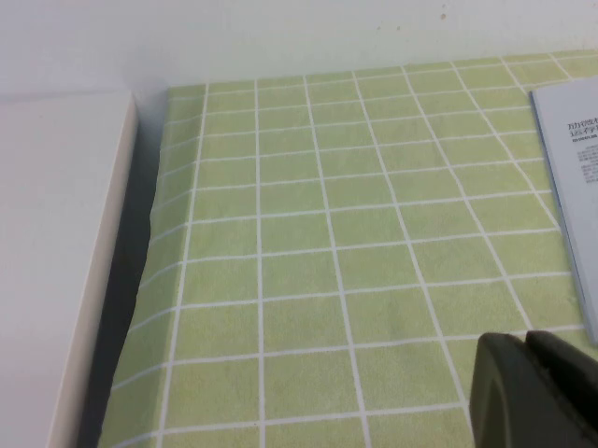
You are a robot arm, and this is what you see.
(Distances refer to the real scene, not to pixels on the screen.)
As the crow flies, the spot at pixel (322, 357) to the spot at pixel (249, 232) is 12.3 cm.
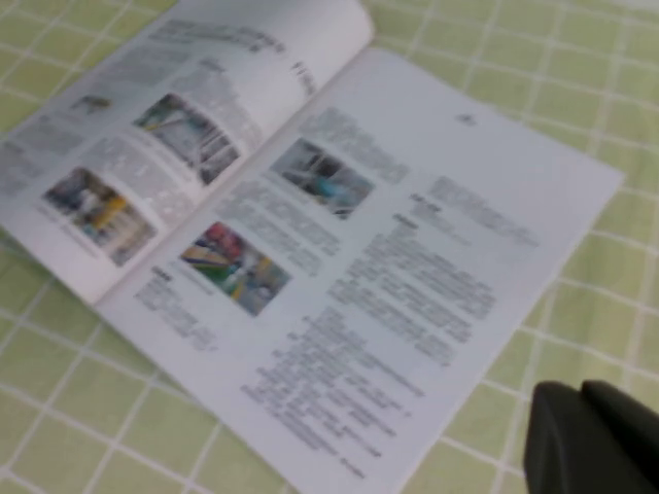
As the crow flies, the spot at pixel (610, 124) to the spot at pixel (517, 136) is 6.3 cm.
